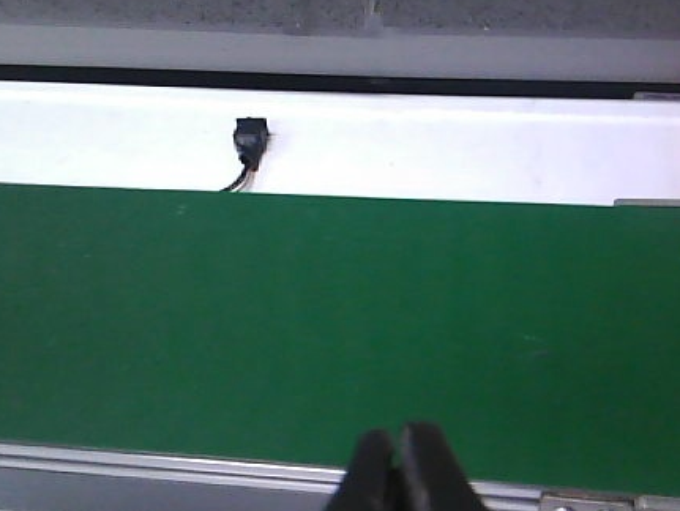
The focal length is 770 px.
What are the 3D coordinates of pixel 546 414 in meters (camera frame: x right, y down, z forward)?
(0.081, 0.062, 0.300)

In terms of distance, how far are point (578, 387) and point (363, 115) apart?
29.4cm

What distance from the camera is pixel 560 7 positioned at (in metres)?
0.474

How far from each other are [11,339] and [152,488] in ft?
0.313

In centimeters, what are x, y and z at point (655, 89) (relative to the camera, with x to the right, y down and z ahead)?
(21.5, -11.4, 52.3)

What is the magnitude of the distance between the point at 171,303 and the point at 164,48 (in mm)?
279

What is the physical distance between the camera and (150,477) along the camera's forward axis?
0.323 metres

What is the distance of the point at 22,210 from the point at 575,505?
30.8 centimetres

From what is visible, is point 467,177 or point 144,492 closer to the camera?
point 144,492

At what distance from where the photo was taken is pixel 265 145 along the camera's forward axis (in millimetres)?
535

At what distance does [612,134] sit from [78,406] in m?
0.362

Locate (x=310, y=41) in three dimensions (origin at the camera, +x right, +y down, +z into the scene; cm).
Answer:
(-2.0, -14.8, 54.6)

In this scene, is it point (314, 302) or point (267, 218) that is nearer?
point (314, 302)

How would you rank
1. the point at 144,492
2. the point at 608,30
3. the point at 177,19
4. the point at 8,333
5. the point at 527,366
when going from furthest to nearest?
1. the point at 177,19
2. the point at 608,30
3. the point at 8,333
4. the point at 144,492
5. the point at 527,366

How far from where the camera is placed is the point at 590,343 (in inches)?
12.55

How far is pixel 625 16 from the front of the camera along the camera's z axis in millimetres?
469

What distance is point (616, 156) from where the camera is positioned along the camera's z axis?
488 mm

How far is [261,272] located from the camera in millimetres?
368

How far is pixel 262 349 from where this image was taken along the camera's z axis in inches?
13.34

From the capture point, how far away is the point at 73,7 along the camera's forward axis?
54.9 centimetres

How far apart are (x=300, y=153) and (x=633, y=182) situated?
0.216 m

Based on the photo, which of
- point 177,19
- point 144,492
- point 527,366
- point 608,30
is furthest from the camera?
point 177,19

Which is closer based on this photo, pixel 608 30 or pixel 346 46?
pixel 608 30
